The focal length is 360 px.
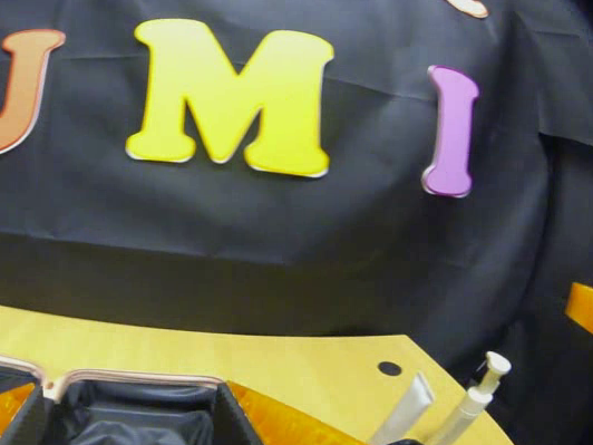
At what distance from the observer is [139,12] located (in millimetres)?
458

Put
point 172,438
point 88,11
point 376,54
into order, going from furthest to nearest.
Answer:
point 376,54
point 88,11
point 172,438

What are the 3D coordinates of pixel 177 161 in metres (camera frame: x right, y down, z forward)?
(-0.179, -0.110, 0.517)

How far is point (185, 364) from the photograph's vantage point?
48.2 cm

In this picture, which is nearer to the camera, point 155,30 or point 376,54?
point 155,30

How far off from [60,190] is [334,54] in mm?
548

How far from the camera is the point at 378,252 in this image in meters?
0.662

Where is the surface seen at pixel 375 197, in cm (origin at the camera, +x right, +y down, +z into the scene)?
(14.6, -4.9, 63.1)

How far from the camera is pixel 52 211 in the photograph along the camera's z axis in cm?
46.3

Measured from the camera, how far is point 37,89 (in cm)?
42.0

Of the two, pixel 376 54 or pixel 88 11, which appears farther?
pixel 376 54

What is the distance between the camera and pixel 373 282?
26.95 inches

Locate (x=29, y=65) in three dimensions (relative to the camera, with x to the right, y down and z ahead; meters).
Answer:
(-0.402, -0.317, 0.407)

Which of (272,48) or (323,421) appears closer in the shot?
(323,421)

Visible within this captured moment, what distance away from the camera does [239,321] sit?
0.615 m

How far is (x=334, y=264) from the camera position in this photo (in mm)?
638

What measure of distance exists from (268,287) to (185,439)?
334mm

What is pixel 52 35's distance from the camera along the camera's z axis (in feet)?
1.350

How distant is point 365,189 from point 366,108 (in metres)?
0.159

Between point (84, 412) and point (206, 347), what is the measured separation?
270 mm

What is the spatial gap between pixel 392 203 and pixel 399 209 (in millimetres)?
20

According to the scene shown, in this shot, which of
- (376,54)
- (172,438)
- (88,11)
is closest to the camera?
(172,438)

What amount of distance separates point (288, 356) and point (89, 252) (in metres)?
0.399
